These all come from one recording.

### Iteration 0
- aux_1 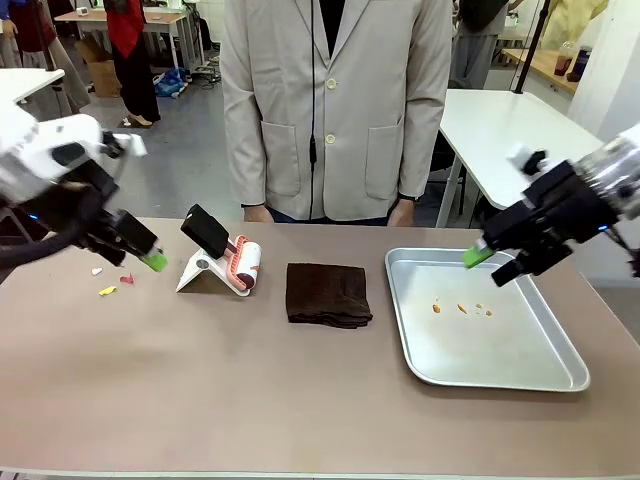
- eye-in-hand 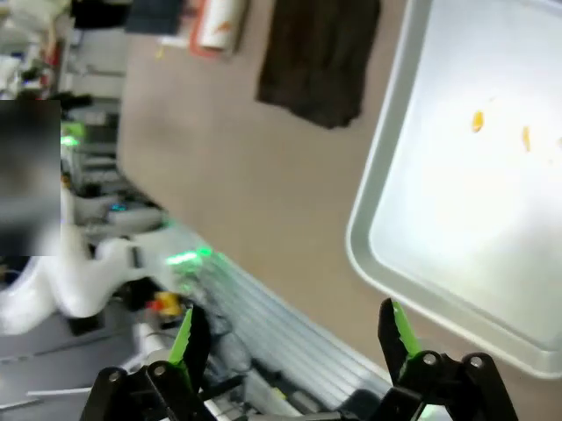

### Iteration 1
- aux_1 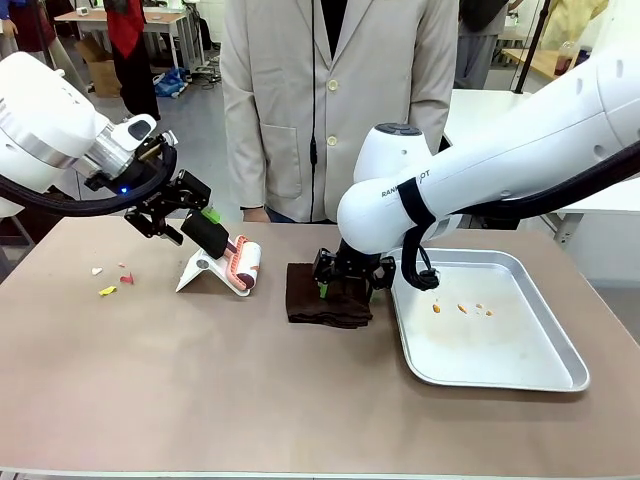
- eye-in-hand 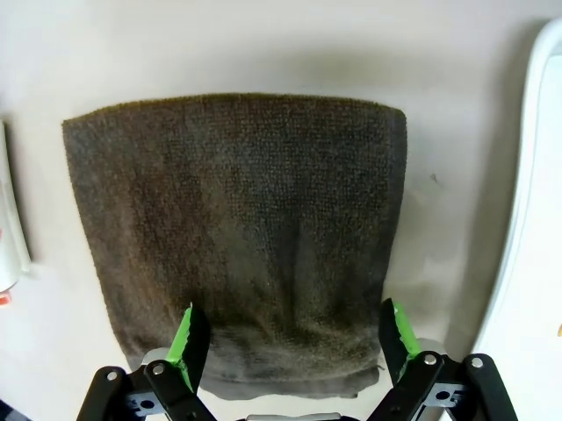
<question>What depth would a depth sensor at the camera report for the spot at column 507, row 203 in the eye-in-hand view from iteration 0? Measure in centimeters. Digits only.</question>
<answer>24.4</answer>

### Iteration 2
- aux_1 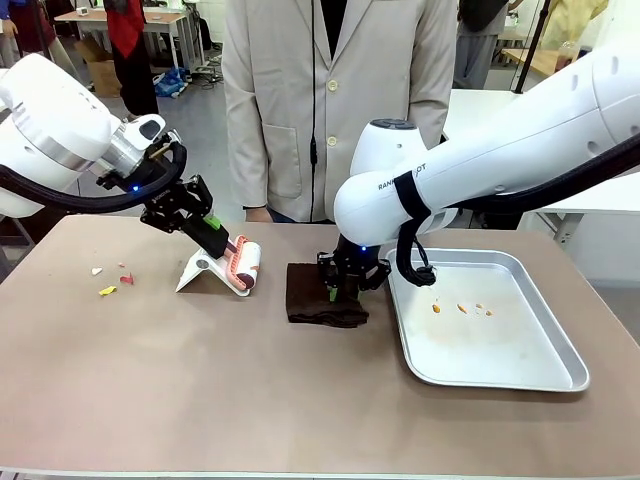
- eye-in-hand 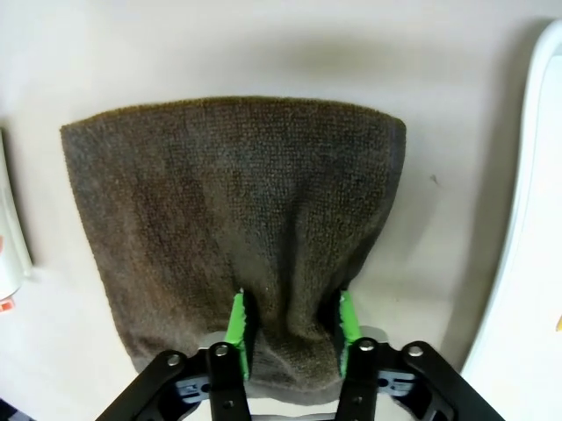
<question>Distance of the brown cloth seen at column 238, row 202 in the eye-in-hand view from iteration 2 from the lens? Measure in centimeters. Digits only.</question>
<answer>13.0</answer>
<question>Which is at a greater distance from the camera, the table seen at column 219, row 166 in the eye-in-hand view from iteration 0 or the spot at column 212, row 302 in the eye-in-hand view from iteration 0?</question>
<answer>spot at column 212, row 302 in the eye-in-hand view from iteration 0</answer>
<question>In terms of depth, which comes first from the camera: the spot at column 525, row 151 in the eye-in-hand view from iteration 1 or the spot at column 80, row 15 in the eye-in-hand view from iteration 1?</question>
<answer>spot at column 525, row 151 in the eye-in-hand view from iteration 1</answer>
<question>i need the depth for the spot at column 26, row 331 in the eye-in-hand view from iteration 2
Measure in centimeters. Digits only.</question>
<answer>22.0</answer>
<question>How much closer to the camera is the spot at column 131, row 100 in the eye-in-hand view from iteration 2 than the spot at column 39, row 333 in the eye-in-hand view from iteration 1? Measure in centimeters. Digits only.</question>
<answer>8.0</answer>
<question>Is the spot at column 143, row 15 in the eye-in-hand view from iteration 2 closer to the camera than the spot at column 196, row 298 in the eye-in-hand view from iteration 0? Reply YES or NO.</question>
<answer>YES.</answer>
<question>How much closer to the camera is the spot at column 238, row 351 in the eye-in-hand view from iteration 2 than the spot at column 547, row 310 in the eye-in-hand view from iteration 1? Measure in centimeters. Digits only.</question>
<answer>3.2</answer>
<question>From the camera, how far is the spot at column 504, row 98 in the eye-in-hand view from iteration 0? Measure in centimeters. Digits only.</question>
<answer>23.0</answer>
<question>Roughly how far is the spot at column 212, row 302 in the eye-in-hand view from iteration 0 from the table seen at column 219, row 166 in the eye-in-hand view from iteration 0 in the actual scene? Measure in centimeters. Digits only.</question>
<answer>43.2</answer>
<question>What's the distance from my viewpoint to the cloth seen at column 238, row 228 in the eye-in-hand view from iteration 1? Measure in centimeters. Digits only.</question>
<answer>13.2</answer>
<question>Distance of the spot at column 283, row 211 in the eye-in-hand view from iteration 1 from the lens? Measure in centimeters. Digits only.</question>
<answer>12.7</answer>
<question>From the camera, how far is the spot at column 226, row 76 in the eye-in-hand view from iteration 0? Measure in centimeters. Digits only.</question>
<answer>47.9</answer>
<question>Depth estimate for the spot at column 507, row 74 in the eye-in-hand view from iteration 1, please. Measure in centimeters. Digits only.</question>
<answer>10.5</answer>
